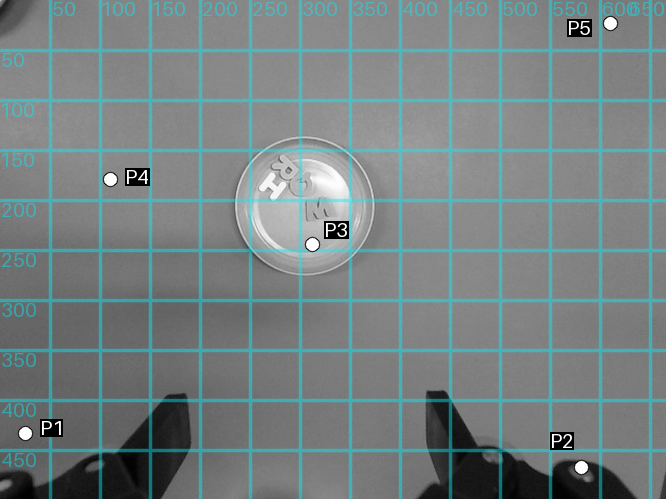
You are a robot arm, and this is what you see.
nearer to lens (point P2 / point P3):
Point P2.
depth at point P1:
62.8 cm.
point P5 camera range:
57.6 cm.
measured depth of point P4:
57.9 cm.
